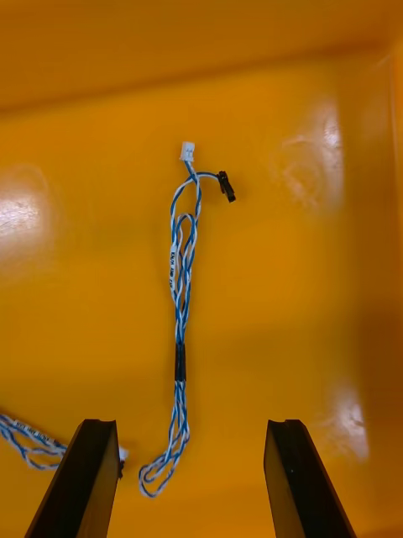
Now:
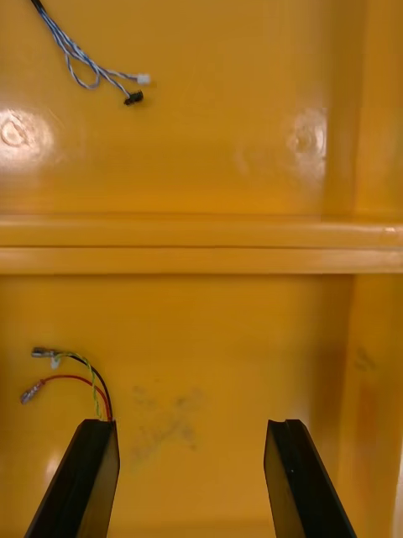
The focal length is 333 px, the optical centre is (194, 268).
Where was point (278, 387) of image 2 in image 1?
out of view
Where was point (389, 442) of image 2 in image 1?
out of view
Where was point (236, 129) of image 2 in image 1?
[250, 468]
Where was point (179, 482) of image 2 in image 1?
out of view
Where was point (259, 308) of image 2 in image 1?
out of view
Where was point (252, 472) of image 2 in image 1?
out of view
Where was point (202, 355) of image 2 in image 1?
out of view
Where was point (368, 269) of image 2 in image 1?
out of view
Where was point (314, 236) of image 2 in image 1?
out of view
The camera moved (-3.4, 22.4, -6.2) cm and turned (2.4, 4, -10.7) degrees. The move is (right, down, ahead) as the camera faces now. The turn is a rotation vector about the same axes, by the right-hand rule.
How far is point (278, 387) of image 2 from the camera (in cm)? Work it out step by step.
Match in image 1: out of view, so can't triangulate
Depth by eye ≈ 27.3 cm
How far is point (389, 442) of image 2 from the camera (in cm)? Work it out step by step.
Match in image 1: out of view, so can't triangulate
Depth by eye ≈ 22.5 cm
